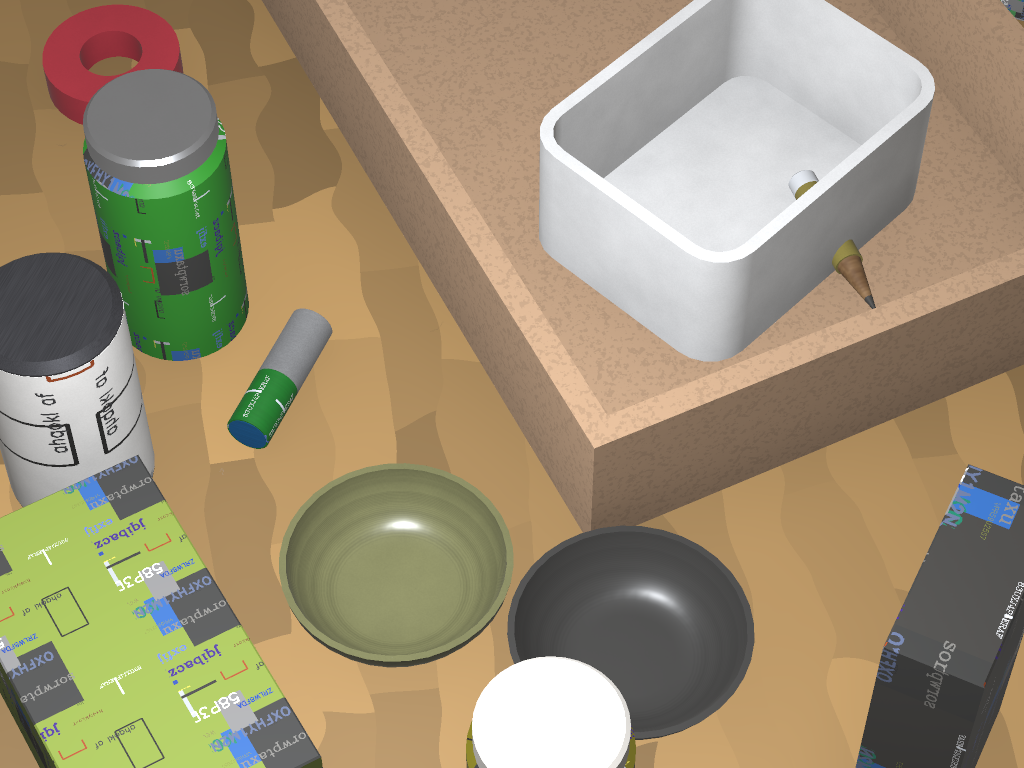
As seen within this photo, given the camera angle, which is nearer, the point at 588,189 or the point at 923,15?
the point at 588,189

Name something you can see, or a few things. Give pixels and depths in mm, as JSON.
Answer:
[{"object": "bowl", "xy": [639, 621], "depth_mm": 1088}, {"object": "jar", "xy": [166, 212], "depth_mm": 1086}]

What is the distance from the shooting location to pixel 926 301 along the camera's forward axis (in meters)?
1.10

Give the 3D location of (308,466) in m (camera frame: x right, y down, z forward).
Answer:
(-0.093, 0.038, 1.142)

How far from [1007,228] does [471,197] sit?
0.867ft

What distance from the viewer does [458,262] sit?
1.15 m

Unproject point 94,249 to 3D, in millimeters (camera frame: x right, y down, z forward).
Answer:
(-205, -66, 1220)

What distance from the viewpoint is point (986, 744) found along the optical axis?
41.58 inches

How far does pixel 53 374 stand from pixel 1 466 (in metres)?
0.13

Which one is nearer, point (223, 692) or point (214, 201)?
point (223, 692)

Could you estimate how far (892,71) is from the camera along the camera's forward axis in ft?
3.93

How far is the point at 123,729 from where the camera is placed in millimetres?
982

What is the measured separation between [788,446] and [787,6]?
235 mm

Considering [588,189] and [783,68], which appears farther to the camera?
[783,68]

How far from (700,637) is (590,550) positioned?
6.1 centimetres

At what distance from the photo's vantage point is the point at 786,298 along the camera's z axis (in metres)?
1.18

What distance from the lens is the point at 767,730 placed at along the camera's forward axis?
1.06 metres

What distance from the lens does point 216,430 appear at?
115.5 cm
